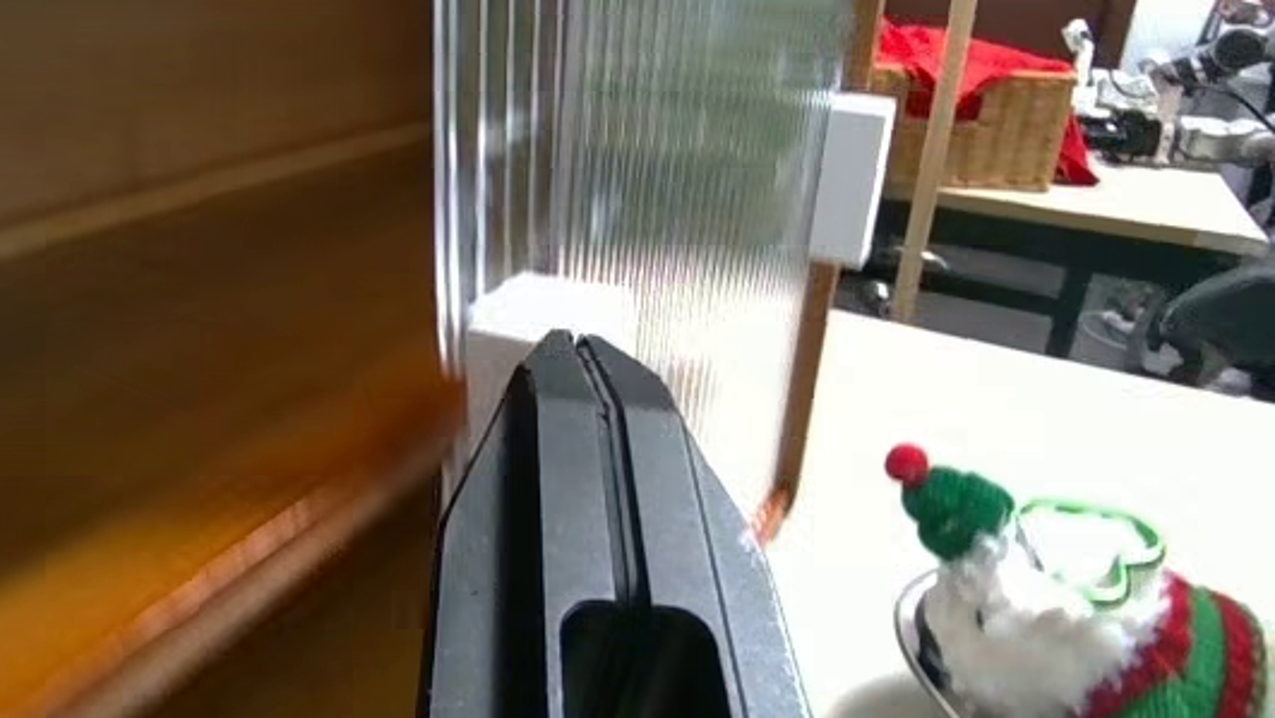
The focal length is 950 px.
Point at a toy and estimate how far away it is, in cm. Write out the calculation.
Position in the image: (1122, 668)
Opposite edges: (988, 714), (1155, 539)
Size in pixels = √((1155 − 988)² + (714 − 539)²) = 242 px
Real size ≈ 7.3 cm
Distance = focal length × real size / size in pixels = 950 × 7.3 / 242 = 28.7 cm
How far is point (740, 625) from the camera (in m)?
0.07
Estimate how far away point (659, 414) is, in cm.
8.8
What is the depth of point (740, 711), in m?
0.06
